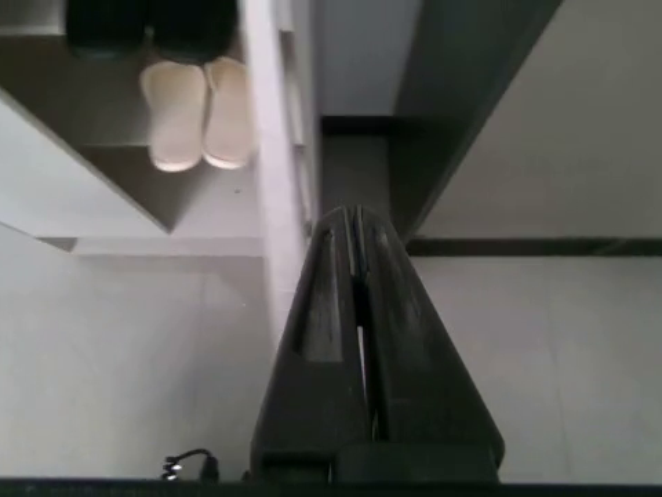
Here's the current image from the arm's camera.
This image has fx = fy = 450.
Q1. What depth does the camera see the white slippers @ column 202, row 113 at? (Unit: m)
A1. By my estimate, the white slippers @ column 202, row 113 are 0.656 m from the camera.

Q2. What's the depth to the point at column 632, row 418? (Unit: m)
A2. Looking through the camera, the point at column 632, row 418 is about 0.964 m away.

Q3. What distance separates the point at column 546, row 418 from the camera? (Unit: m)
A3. Relative to the camera, the point at column 546, row 418 sits at a depth of 0.957 m.

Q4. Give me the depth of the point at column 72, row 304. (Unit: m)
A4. The camera sees the point at column 72, row 304 at a depth of 0.985 m.

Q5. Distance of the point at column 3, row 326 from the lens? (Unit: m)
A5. The point at column 3, row 326 appears at a camera distance of 0.978 m.

